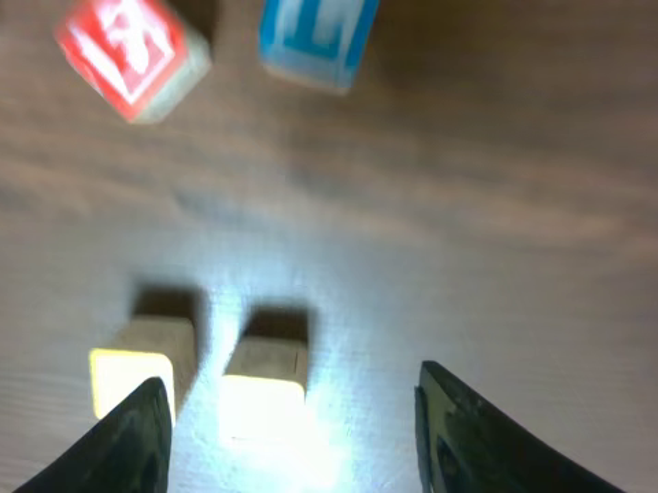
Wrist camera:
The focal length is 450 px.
Estimate the camera's range to pixel (237,463). In meters, please. A rough figure will do.

About 0.20 m.

i need the depth for pixel (193,284)
In meters, please. A rough figure will do.

About 0.18 m.

Is the gap between the camera and pixel (581,81) smaller than 0.1 m?

No.

